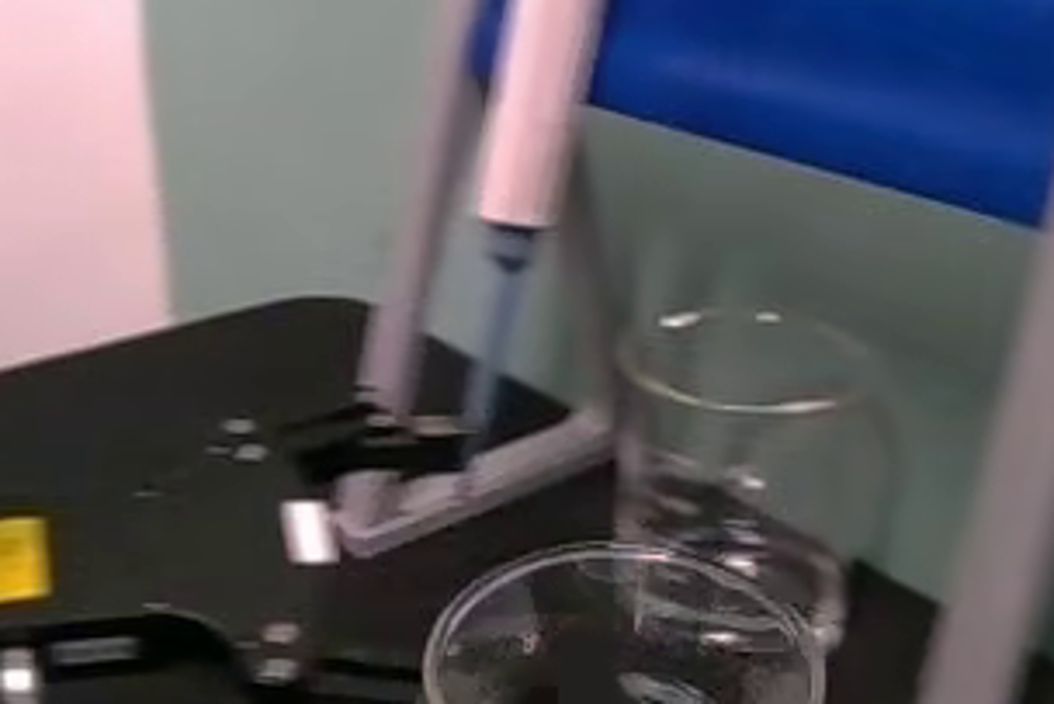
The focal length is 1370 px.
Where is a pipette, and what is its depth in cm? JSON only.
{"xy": [553, 19], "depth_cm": 47.3}
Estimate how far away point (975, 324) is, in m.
0.518
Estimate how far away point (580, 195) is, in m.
0.600
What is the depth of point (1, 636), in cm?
31.9
